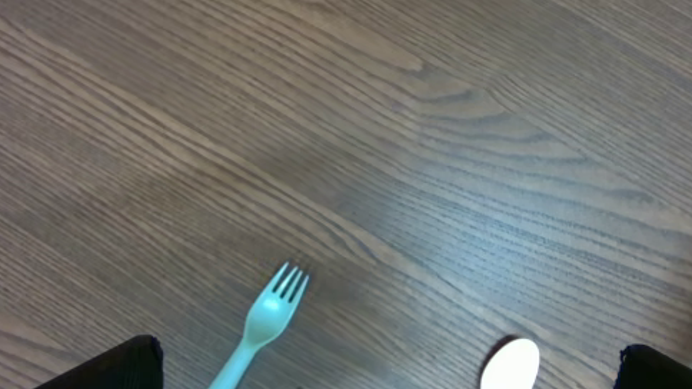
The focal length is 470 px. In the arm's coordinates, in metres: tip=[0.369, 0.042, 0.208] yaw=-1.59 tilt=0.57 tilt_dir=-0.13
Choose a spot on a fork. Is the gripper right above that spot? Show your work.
Fork: pixel (275, 306)
Going straight down, the gripper lands at: (366, 282)
Gap right in the picture ≈ -0.059 m
Gap up in the picture ≈ -0.016 m
Picture right, in the arm's axes = (cos(yaw), sin(yaw)) = (cos(-1.59), sin(-1.59)) = (-0.019, -1.000)
Picture up, in the arm's axes = (-sin(yaw), cos(yaw)) = (1.000, -0.019)
Move = gap right * picture right + gap up * picture up = -0.059 * (-0.019, -1.000) + (-0.016) * (1.000, -0.019) = (-0.015, 0.059) m
Target = tip + move = (0.369, 0.042) + (-0.015, 0.059) = (0.354, 0.101) m
Length of the move = sqrt((-0.015)^2 + 0.059^2) = 0.061 m
Lined up (within 0.02 m)? 0.061 >= 0.02, so no
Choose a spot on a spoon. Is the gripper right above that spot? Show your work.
Spoon: pixel (511, 371)
Going straight down, the gripper lands at: (366, 282)
Gap right in the picture ≈ 0.096 m
Gap up in the picture ≈ -0.057 m
Picture right, in the arm's axes = (cos(yaw), sin(yaw)) = (cos(-1.59), sin(-1.59)) = (-0.019, -1.000)
Picture up, in the arm's axes = (-sin(yaw), cos(yaw)) = (1.000, -0.019)
Move = gap right * picture right + gap up * picture up = 0.096 * (-0.019, -1.000) + (-0.057) * (1.000, -0.019) = (-0.059, -0.095) m
Target = tip + move = (0.369, 0.042) + (-0.059, -0.095) = (0.310, -0.053) m
Length of the move = sqrt((-0.059)^2 + (-0.095)^2) = 0.112 m
Lined up (within 0.02 m)? 0.112 >= 0.02, so no
